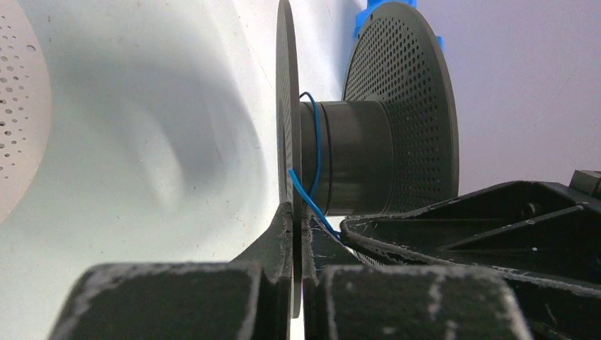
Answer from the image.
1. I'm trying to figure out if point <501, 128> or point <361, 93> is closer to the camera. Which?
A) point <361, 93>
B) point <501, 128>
A
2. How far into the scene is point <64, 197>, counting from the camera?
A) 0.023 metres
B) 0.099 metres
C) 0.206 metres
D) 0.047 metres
C
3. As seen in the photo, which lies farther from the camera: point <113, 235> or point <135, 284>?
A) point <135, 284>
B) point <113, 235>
B
